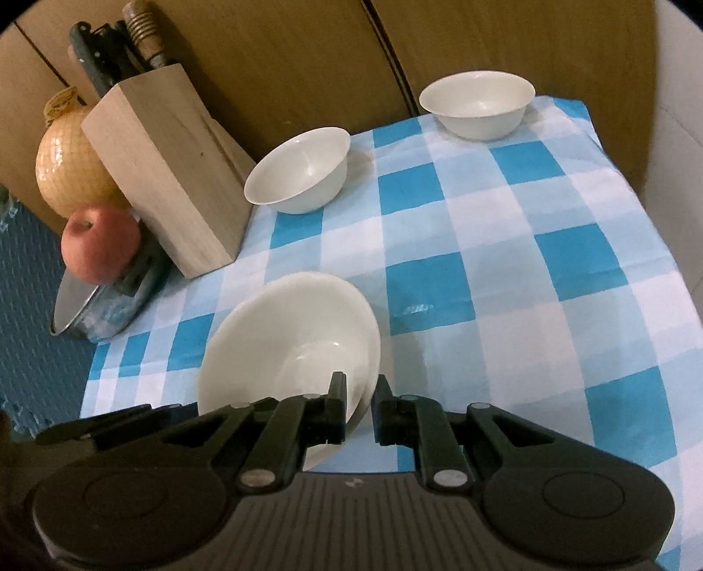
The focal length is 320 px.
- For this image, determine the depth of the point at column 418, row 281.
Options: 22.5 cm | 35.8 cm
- 22.5 cm
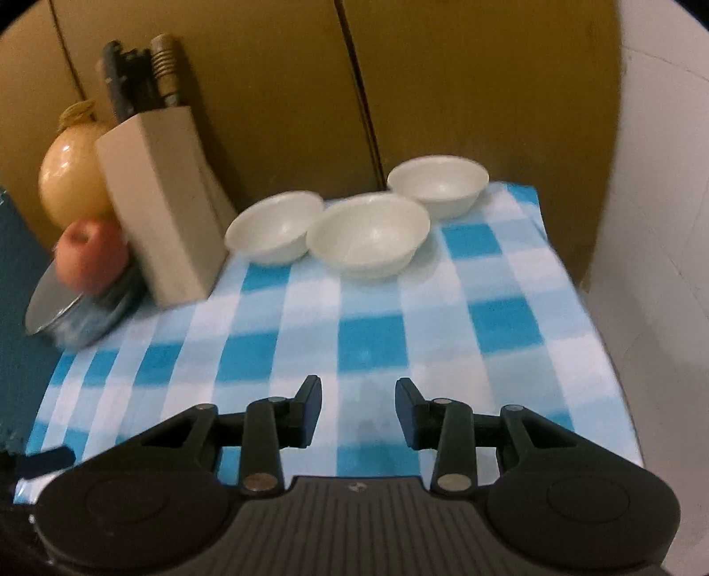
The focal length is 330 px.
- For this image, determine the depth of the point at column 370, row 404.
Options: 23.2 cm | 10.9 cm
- 23.2 cm
